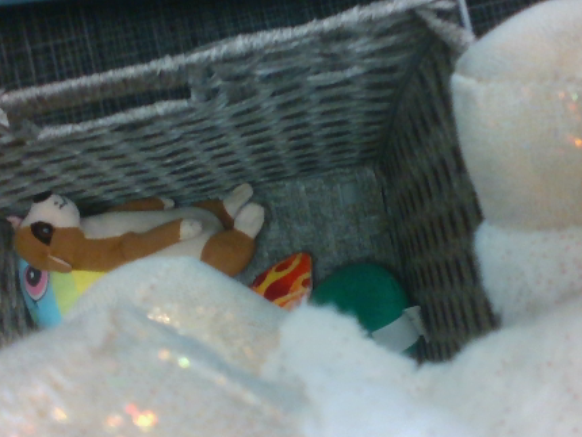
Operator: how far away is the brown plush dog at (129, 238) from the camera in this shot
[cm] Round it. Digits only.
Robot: 57
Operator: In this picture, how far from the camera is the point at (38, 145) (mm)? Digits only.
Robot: 435
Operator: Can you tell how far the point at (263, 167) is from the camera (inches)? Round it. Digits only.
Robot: 23
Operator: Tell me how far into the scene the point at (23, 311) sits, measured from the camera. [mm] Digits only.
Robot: 613
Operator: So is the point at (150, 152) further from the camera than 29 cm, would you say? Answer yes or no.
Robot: Yes
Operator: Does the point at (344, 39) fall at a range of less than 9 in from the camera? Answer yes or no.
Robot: No
